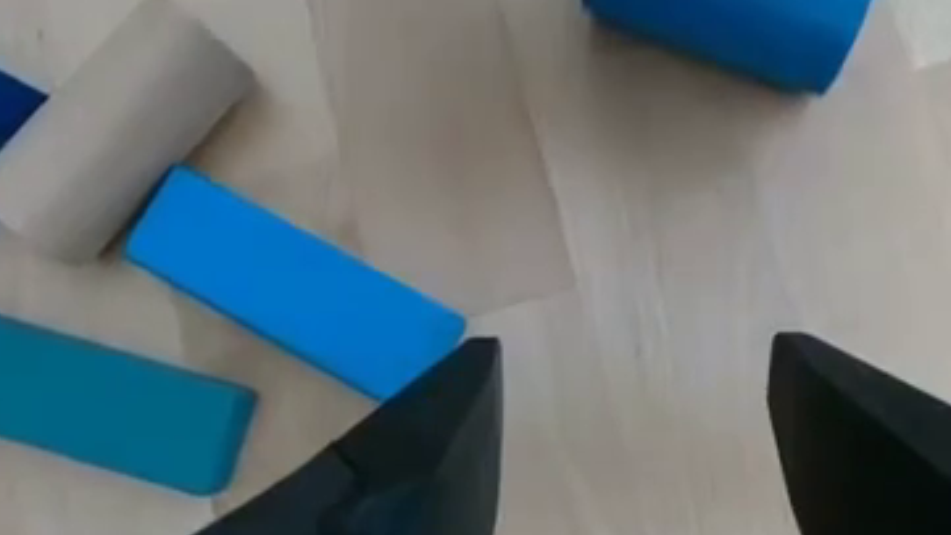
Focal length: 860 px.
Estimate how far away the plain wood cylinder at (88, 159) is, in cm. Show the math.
Actual span ≈ 6.0 cm
Opposite edges: (20, 234), (207, 30)
Span in the image = √((207 - 20)² + (234 - 30)²) = 277 px
Depth = focal length × actual span / span in the image = 860 × 6.0 / 277 = 18.6 cm
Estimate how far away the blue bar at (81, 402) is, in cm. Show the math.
Actual span ≈ 2.5 cm
Opposite edges: (66, 457), (98, 346)
Span in the image = √((98 - 66)² + (457 - 346)²) = 116 px
Depth = focal length × actual span / span in the image = 860 × 2.5 / 116 = 18.5 cm
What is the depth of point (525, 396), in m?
0.199
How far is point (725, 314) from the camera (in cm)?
20.0
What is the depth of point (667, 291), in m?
0.202
